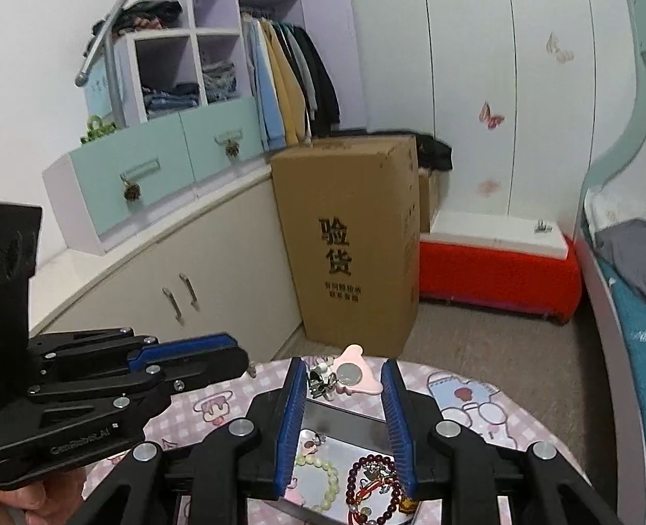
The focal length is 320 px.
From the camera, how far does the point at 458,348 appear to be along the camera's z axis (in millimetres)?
1257

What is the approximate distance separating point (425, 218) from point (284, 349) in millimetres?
832

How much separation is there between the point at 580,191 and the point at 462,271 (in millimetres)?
759

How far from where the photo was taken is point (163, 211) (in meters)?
0.883

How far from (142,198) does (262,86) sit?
0.628 meters

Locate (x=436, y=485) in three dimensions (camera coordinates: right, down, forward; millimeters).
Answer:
(26, 52, 59)

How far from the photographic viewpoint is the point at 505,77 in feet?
3.653

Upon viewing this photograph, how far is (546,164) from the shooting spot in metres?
1.210

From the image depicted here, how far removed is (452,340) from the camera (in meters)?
1.299

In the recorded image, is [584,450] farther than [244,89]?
No

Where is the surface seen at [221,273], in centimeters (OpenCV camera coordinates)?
(-31.7, 3.0, 98.3)

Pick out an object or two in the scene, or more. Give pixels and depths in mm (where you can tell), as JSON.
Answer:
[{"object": "cardboard box", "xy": [351, 240], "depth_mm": 1091}, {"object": "pale green bead bracelet", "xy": [327, 483]}, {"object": "pink heart-shaped ornament", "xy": [356, 376], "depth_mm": 126}, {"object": "red bench", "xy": [497, 269], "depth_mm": 1225}, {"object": "small silver charm", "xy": [320, 384], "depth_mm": 123}, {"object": "dark red bead bracelet", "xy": [374, 491]}]

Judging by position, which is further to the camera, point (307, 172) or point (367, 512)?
point (307, 172)

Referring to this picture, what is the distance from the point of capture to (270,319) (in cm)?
124.2

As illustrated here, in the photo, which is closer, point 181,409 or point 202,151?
point 181,409

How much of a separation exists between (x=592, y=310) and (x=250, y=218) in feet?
5.505

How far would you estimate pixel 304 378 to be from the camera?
0.111m

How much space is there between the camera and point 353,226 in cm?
105.9
